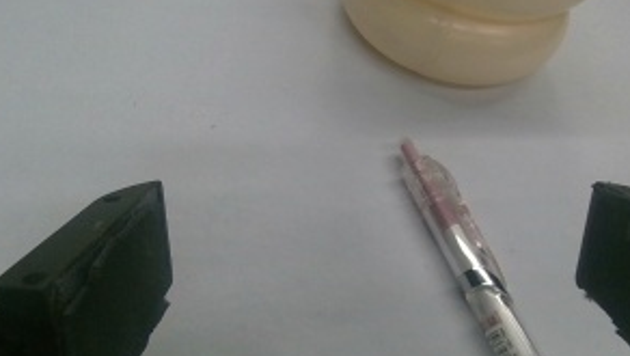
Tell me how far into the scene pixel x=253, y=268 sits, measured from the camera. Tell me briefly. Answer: It's 0.137 m away.
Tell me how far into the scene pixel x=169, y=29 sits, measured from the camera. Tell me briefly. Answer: It's 0.198 m away.
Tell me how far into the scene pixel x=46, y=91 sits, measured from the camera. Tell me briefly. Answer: It's 0.169 m away.
